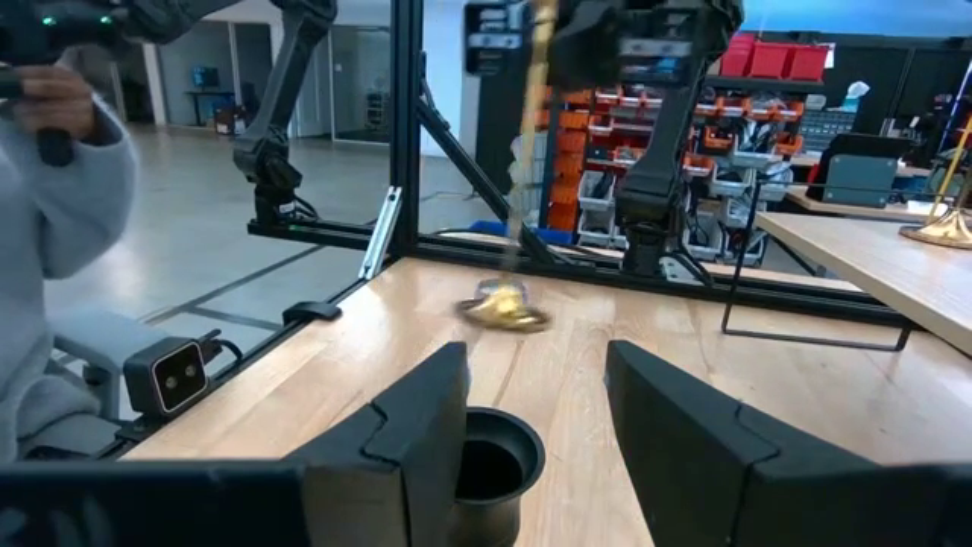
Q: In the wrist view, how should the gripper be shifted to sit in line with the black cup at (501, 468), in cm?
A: left 0.7, down 3.2
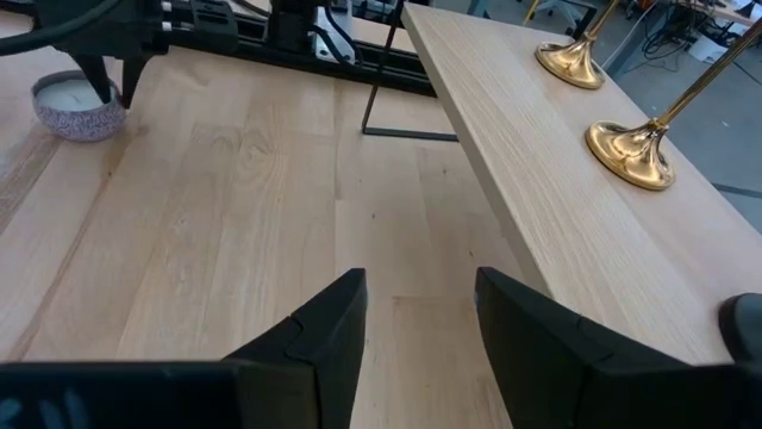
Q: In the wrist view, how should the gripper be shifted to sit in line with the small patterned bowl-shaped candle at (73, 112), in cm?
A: left 26.1, up 2.6
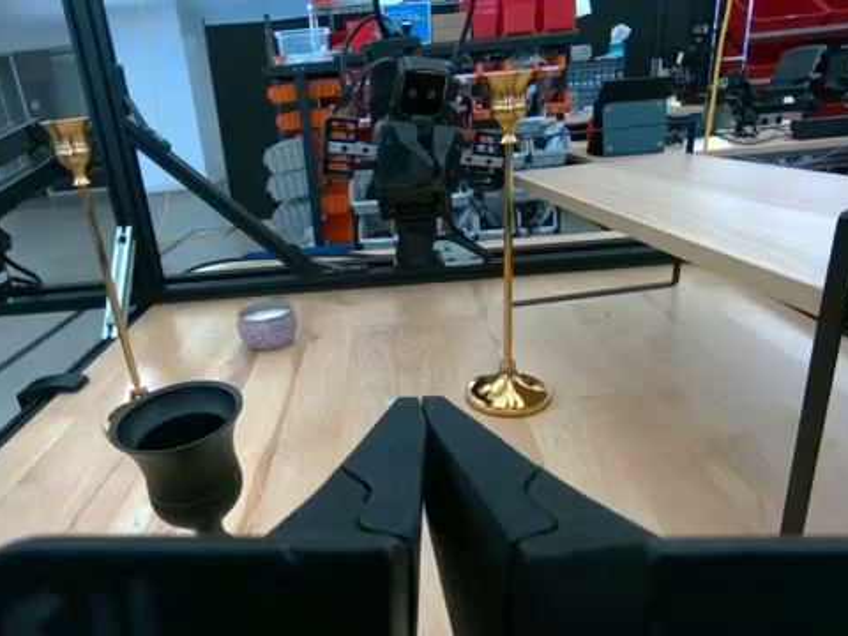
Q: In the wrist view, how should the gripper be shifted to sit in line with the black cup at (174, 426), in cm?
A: left 5.9, down 2.1
